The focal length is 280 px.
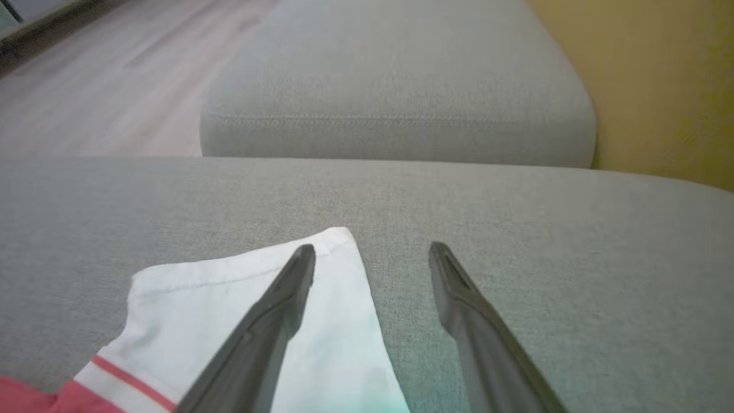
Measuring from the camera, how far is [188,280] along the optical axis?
0.572ft

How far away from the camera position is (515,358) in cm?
6.4

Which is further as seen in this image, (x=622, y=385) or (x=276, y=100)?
(x=276, y=100)

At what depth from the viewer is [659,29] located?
29.4cm

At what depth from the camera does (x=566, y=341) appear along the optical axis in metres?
0.146

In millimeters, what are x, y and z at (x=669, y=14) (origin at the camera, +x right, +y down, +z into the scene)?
(329, -235, 281)

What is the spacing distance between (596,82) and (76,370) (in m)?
0.615

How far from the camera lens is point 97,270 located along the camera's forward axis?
0.183 m

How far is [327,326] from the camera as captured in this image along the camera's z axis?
5.98 inches

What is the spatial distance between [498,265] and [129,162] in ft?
1.100

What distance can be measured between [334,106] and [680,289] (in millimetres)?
370

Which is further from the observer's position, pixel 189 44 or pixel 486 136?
pixel 189 44

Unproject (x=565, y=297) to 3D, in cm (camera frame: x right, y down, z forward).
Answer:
(11.4, 3.9, 16.1)

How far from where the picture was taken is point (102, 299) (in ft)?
0.554

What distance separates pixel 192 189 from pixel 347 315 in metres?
0.176

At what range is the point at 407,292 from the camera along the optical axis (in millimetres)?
164

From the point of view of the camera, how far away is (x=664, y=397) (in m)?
0.128

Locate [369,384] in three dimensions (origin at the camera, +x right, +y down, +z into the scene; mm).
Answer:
(1, 73, 133)

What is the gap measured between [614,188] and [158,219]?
0.358 metres

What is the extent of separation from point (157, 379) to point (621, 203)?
0.321 metres

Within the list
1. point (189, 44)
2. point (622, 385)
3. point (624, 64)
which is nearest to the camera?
point (622, 385)

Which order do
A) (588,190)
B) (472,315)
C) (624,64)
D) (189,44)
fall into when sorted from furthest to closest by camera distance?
(189,44)
(624,64)
(588,190)
(472,315)

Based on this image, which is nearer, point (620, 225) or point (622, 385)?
point (622, 385)
